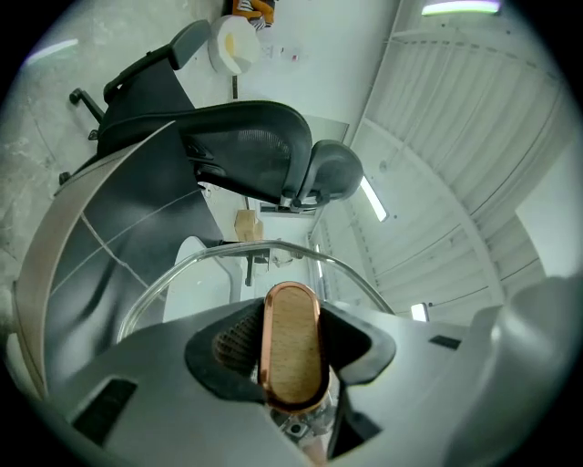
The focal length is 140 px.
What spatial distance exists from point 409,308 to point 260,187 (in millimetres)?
2459

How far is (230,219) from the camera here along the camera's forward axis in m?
2.81

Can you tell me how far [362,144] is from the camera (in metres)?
2.72

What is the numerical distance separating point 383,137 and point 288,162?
117.93 inches

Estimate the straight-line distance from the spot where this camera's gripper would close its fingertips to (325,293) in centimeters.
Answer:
486.4

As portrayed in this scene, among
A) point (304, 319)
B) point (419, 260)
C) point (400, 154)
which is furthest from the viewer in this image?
point (400, 154)

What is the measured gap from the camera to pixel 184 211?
9.34 inches

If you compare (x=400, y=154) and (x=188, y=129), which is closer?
(x=188, y=129)

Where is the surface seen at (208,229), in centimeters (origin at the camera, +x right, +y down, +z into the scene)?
(-24.1, -0.6, 35.9)

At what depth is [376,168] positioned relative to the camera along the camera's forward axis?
92.52 inches

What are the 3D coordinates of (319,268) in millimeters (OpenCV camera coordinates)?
(968, 1334, 4762)

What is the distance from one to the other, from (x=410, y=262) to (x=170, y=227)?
2.45 m

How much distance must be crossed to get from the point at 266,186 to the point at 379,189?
2637 mm

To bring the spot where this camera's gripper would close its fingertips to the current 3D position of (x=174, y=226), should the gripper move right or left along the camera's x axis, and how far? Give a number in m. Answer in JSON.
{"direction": "left", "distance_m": 0.224}

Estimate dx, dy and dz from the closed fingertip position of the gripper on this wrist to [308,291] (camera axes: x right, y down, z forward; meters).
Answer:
(0.004, -0.007, -0.010)

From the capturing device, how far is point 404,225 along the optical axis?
176.2cm

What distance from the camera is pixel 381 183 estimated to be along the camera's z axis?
2.27 meters

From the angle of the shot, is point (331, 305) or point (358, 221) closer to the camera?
point (331, 305)

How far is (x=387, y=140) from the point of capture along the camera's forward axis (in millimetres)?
1958

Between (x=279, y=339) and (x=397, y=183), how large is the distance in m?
2.65

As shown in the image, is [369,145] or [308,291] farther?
[369,145]

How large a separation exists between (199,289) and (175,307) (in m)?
0.13

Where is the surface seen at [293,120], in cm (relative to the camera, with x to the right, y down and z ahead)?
(0.2, -16.6, 17.3)

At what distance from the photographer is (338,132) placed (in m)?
2.80

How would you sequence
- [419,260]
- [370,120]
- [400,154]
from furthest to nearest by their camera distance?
1. [370,120]
2. [400,154]
3. [419,260]

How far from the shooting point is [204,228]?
335 mm

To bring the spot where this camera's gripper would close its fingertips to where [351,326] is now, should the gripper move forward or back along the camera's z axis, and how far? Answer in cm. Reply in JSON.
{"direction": "back", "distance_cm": 4.5}
